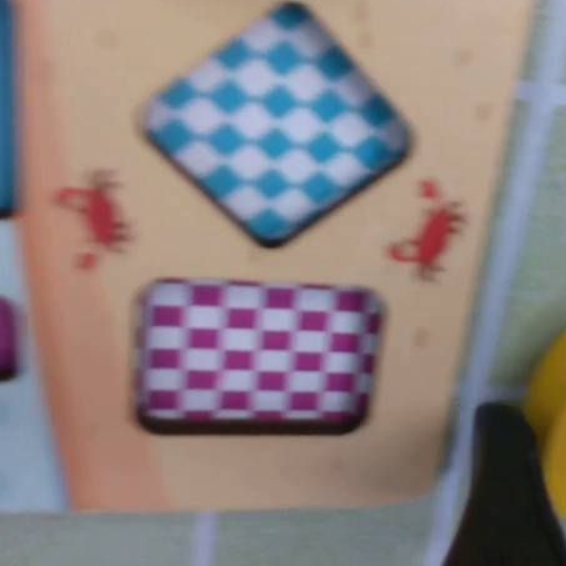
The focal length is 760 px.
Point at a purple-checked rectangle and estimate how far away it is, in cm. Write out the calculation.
Position in the image: (258, 355)
Opposite edges: (137, 354), (375, 362)
Span in pixels = √((375 − 137)² + (362 − 354)²) = 238 px
Actual span ≈ 3.5 cm
Distance = focal length × actual span ÷ span in pixels = 760 × 3.5 ÷ 238 = 11.2 cm
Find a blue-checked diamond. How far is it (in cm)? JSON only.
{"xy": [276, 119], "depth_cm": 10.0}
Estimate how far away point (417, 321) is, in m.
0.11
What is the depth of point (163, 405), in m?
0.11
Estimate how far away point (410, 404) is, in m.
0.12
